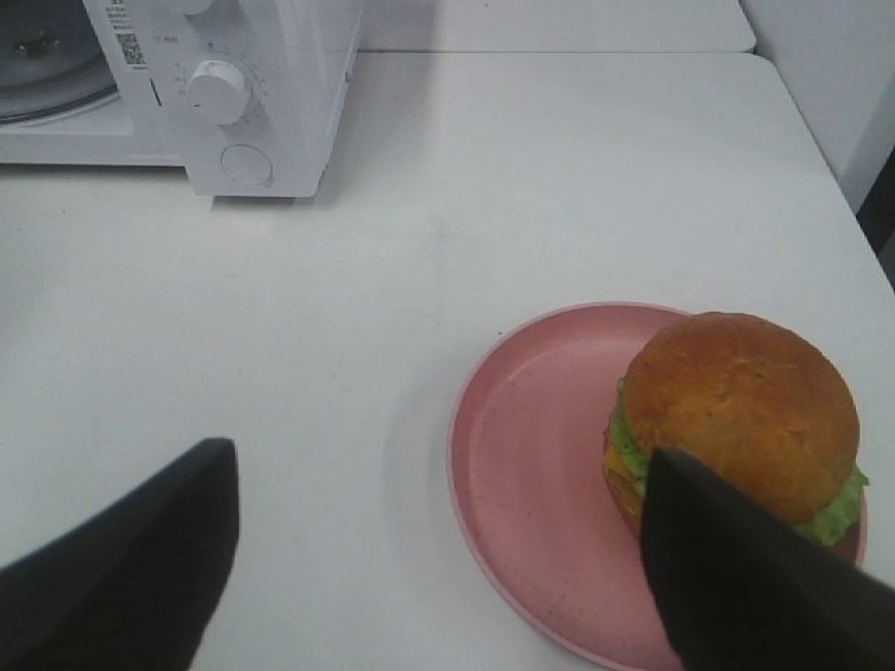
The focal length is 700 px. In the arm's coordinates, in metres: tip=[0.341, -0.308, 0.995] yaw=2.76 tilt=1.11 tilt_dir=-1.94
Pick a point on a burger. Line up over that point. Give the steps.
Burger: at (741, 414)
Where the gripper would land: below the image
Offset right in the image ≈ 0.124 m
Offset up in the image ≈ 0.107 m
Image right, in the arm's axes = (cos(yaw), sin(yaw)) = (cos(2.76), sin(2.76)) = (-0.928, 0.372)
Image up, in the arm's axes = (-sin(yaw), cos(yaw)) = (-0.372, -0.928)
Move = offset right · image right + offset up · image up = 0.124 · (-0.928, 0.372) + 0.107 · (-0.372, -0.928) = (-0.155, -0.053) m
Target = tip + move = (0.341, -0.308) + (-0.155, -0.053) = (0.186, -0.361) m
Distance to move = √((-0.155)² + (-0.053)²) = 0.164 m
Lined up already (within 0.02 m)? 0.164 ≥ 0.02, so no
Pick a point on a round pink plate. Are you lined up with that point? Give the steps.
Round pink plate: at (539, 496)
Where the gripper would land: below the image
Offset right in the image ≈ 0.049 m
Offset up in the image ≈ 0.119 m
Image right, in the arm's axes = (cos(yaw), sin(yaw)) = (cos(2.76), sin(2.76)) = (-0.928, 0.372)
Image up, in the arm's axes = (-sin(yaw), cos(yaw)) = (-0.372, -0.928)
Move = offset right · image right + offset up · image up = 0.049 · (-0.928, 0.372) + 0.119 · (-0.372, -0.928) = (-0.090, -0.092) m
Target = tip + move = (0.341, -0.308) + (-0.090, -0.092) = (0.251, -0.400) m
Distance to move = √((-0.090)² + (-0.092)²) = 0.129 m
Lined up (within 0.02 m)? 0.129 ≥ 0.02, so no
